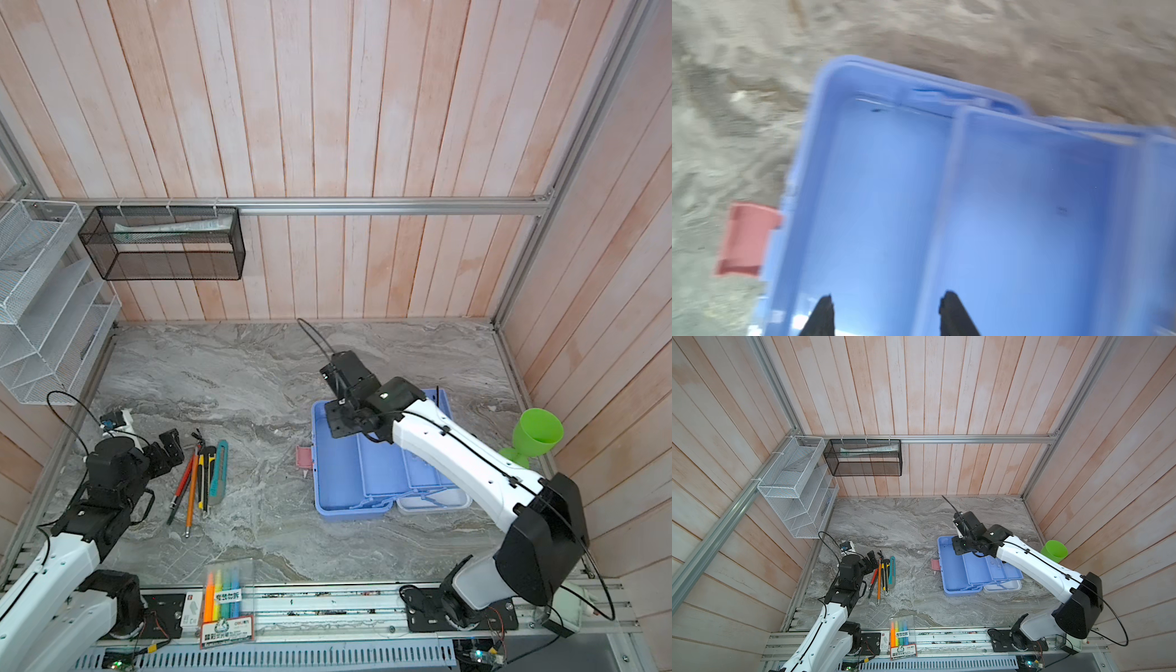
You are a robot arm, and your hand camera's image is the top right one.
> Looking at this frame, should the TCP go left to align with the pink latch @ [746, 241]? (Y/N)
Y
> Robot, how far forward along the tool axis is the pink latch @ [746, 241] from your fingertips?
About 3.9 in along the axis.
